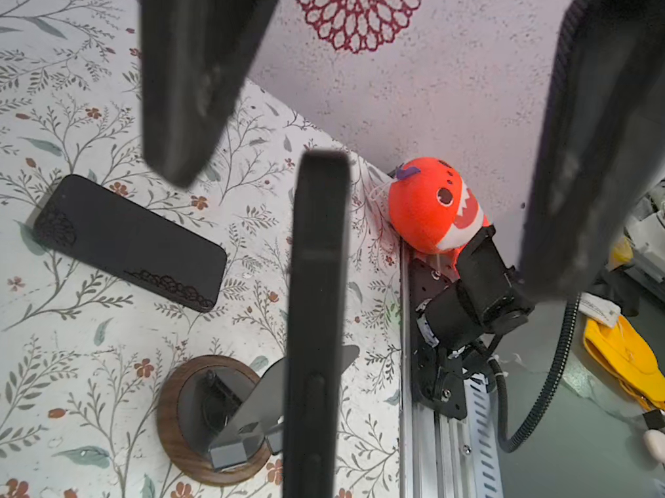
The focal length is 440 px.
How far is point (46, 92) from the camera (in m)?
0.41
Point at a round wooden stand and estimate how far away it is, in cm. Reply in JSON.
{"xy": [182, 454], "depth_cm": 29.7}
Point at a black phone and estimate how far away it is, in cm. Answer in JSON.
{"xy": [90, 225], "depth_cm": 34.9}
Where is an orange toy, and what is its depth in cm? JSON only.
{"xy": [435, 211], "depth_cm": 54.4}
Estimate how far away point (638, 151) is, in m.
0.06
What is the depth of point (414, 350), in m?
0.49
